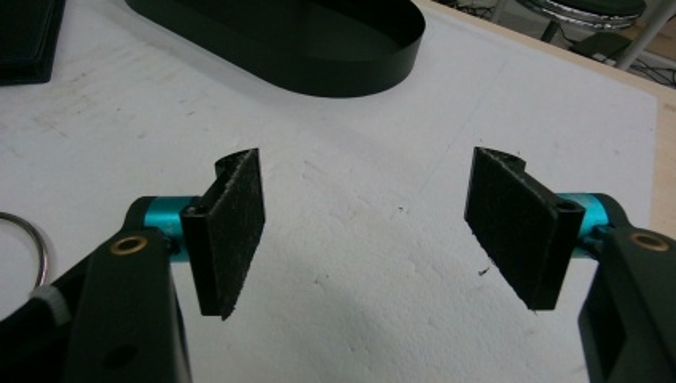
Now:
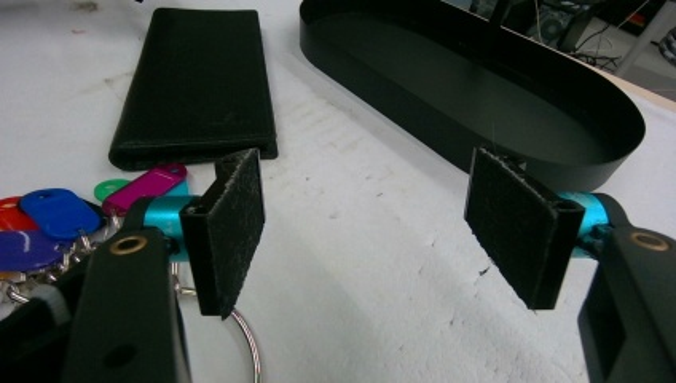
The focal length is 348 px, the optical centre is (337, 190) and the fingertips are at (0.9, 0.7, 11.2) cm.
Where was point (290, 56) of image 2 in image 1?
[112, 6]
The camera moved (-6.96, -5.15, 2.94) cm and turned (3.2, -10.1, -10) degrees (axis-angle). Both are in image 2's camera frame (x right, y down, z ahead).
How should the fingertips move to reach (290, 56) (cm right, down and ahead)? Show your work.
Match in image 1: (112, 6)
Lens distortion: small
Corrected for the turn = (112, 6) rotated by (-3.2, 10.1, 10) degrees = (224, 17)
Parallax in x = 224 - 290 = -66 px
Pixels from centre = 224 - 337 = -113 px
Depth = (focal length * move right - pixels from centre * move ahead) / parallax = (348 * (-6.96) - (-113) * 2.94) / (-66) = (-2422.08 - (-332.22)) / (-66) = -2089.86 / (-66) = 31.7 cm
Right of the camera = (x - centre x) * depth / focal length = (290 - 337) * 31.7 / 348 = -4.3 cm
Down from the camera = (y - centre y) * depth / focal length = (56 - 190) * 31.7 / 348 = -12.2 cm
From the fingertips = (right, down, depth) - fingertips = (-4.3, -12.2, 31.7) - (0.9, 0.7, 11.2) = (-5.2, -12.9, 20.5) cm
Is that point where the fingertips would close? no
